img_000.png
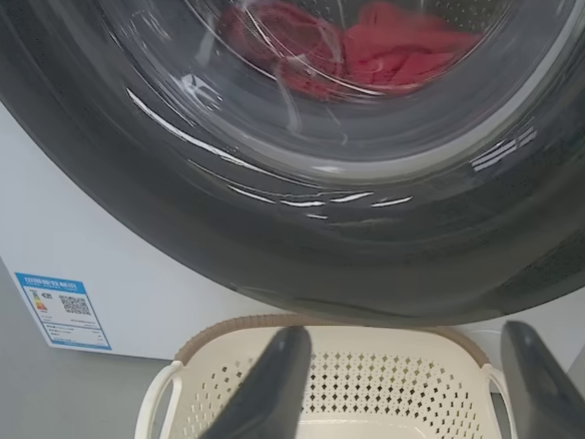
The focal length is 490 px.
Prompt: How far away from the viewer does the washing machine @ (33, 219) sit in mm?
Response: 499

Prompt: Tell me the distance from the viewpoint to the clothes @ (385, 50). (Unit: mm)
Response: 425

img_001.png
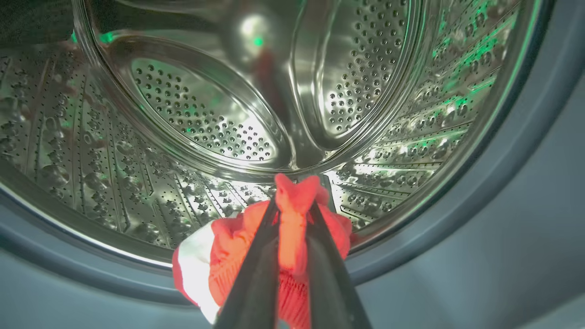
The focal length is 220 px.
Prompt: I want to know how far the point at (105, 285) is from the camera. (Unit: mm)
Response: 163

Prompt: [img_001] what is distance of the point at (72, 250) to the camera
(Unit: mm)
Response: 164

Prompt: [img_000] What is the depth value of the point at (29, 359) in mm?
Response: 632

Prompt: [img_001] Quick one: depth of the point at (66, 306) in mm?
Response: 139

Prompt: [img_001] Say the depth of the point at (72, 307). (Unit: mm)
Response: 142

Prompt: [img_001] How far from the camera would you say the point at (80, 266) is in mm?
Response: 161

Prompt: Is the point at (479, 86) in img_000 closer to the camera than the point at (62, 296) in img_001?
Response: no

